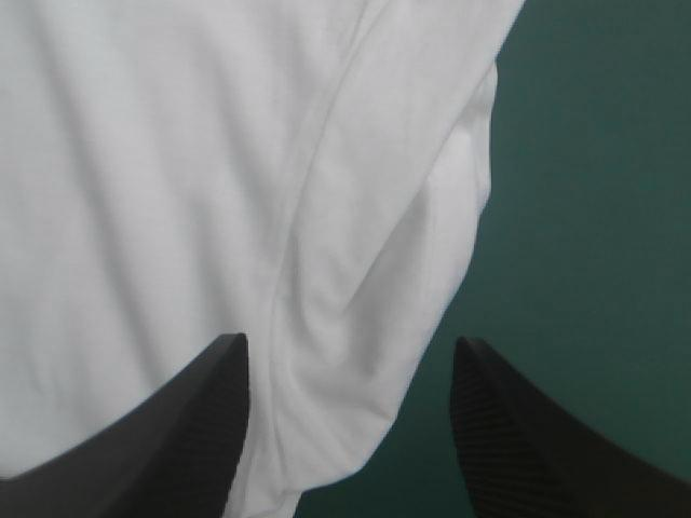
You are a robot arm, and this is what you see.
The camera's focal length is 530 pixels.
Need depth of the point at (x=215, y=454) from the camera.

Its depth is about 9.7cm.

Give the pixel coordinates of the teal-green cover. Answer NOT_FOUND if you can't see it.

(x=594, y=161)

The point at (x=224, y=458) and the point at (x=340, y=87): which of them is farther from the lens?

It would be the point at (x=340, y=87).

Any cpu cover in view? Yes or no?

no

